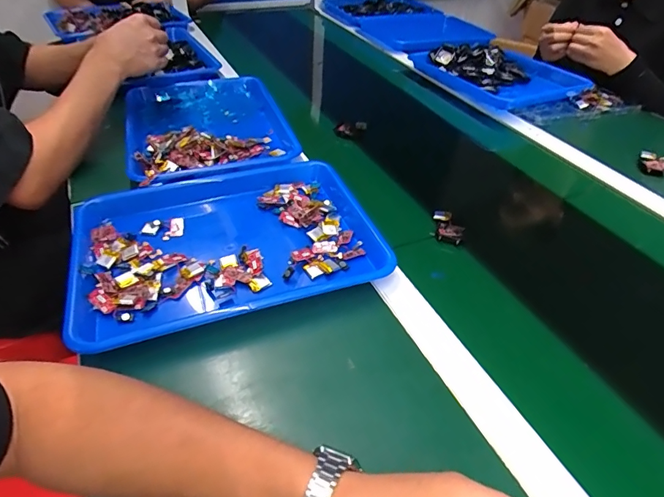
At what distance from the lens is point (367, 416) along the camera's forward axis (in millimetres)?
373

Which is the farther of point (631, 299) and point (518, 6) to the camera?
point (518, 6)

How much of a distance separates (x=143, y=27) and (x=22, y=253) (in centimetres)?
40.0

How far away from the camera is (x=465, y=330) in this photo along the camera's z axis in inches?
25.91

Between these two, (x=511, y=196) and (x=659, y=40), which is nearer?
(x=659, y=40)

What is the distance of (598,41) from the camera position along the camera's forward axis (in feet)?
2.755

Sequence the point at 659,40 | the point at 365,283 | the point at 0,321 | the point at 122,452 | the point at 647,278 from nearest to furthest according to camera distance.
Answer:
the point at 122,452
the point at 365,283
the point at 0,321
the point at 659,40
the point at 647,278

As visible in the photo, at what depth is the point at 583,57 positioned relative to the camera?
87.9cm

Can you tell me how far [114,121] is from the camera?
79.9cm

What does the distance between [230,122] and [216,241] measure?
1.044ft

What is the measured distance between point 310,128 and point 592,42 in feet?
2.721

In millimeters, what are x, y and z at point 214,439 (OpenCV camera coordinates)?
(-76, 124, 287)

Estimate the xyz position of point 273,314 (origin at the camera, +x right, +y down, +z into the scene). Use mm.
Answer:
(-60, 68, 453)

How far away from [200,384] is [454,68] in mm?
827

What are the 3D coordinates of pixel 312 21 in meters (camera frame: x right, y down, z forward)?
(-0.059, -0.700, 1.356)

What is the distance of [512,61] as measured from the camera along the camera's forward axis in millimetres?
946

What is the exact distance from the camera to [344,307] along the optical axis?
0.466 metres

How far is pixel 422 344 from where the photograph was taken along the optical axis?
46.7cm

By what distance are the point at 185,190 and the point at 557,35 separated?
0.809 metres

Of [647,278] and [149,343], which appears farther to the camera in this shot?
[647,278]

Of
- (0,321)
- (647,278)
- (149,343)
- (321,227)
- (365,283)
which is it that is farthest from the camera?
(647,278)

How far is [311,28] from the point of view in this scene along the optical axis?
4.538 ft

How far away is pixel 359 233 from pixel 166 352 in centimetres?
25.0
